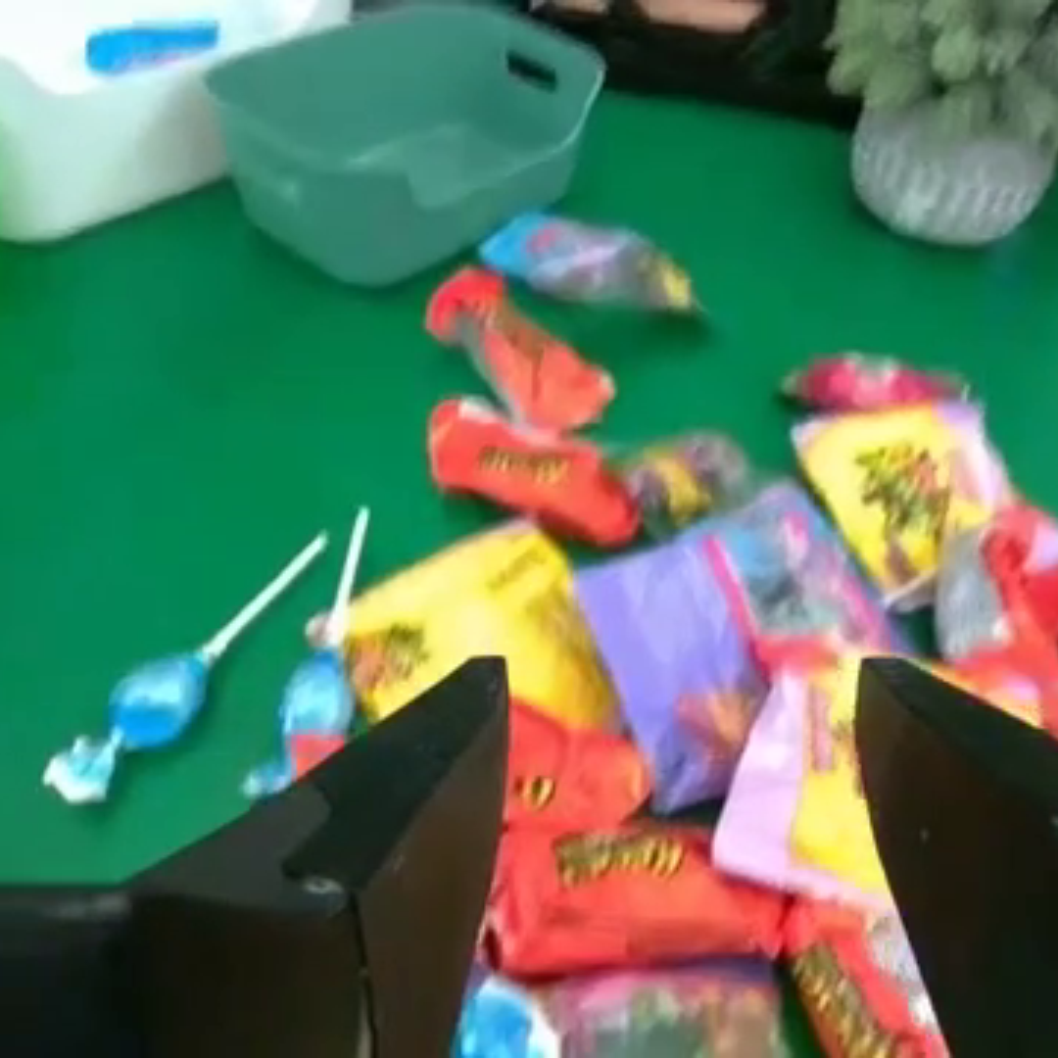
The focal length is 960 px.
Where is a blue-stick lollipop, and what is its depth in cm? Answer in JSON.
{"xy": [160, 692], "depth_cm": 23.9}
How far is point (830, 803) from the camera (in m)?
0.23
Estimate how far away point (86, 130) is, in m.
0.36
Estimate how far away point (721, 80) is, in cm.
51.9
